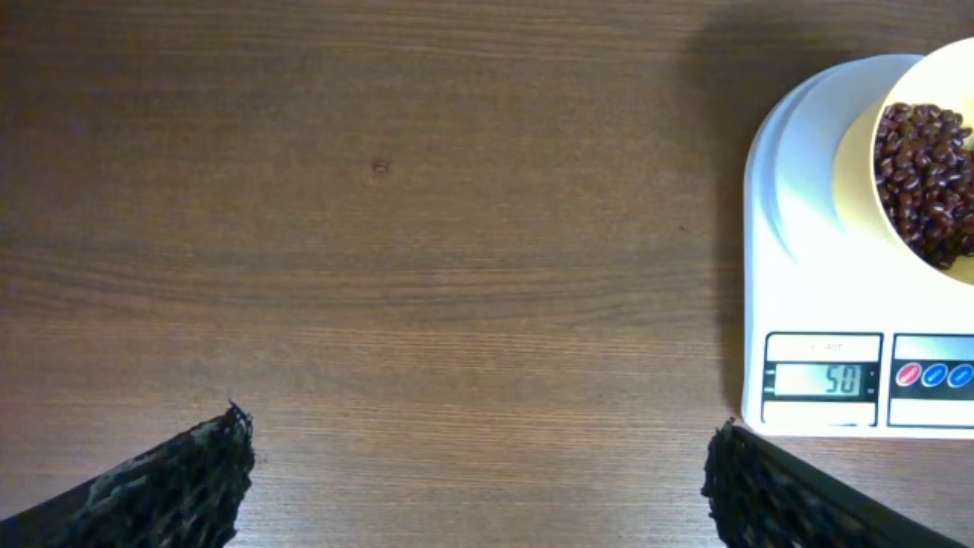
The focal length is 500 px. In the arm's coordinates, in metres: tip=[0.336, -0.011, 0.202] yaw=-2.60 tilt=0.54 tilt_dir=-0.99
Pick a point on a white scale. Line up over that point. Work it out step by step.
White scale: pixel (860, 328)
Spot straight below the gripper: (493, 357)
Offset right in the image ≈ 0.213 m
Offset up in the image ≈ 0.021 m
Image right, in the arm's axes = (cos(yaw), sin(yaw)) = (cos(-2.60), sin(-2.60)) = (-0.857, -0.516)
Image up, in the arm's axes = (-sin(yaw), cos(yaw)) = (0.516, -0.857)
Move = offset right × image right + offset up × image up = 0.213 × (-0.857, -0.516) + 0.021 × (0.516, -0.857) = (-0.172, -0.128) m
Goal = tip + move = (0.336, -0.011) + (-0.172, -0.128) = (0.164, -0.139) m
Distance to move = √((-0.172)² + (-0.128)²) = 0.214 m
Lined up to begin with (within 0.02 m)? 0.214 ≥ 0.02, so no
